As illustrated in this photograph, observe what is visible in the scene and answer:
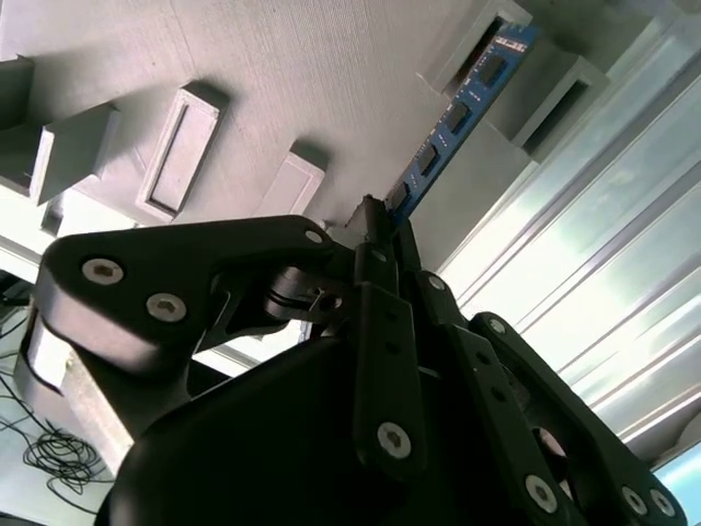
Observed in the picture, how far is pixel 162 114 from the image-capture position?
0.587 feet

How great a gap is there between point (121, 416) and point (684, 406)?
0.319 meters

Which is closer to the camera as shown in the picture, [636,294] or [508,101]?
[508,101]

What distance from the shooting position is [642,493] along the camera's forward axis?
0.082 metres

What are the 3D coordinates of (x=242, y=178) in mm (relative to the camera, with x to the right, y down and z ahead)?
(-47, -36, 192)

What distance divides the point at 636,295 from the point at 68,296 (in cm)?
25.1

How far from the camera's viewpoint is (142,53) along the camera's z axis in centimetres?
16.6

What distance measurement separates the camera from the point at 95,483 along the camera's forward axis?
159.6cm

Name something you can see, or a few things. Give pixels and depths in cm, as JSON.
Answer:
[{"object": "grey holder block", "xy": [537, 82], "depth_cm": 16.3}]

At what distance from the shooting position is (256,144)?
7.23 inches

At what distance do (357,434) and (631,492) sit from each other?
0.058 m

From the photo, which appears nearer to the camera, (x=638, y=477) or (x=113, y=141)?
(x=638, y=477)

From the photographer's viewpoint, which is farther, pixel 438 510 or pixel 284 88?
pixel 284 88

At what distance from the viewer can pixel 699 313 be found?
0.754ft

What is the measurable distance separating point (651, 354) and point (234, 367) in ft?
0.794

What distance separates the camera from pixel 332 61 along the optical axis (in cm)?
16.6

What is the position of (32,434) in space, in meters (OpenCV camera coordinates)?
(-1.093, 0.603, 1.481)

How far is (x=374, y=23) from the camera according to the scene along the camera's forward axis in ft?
0.520
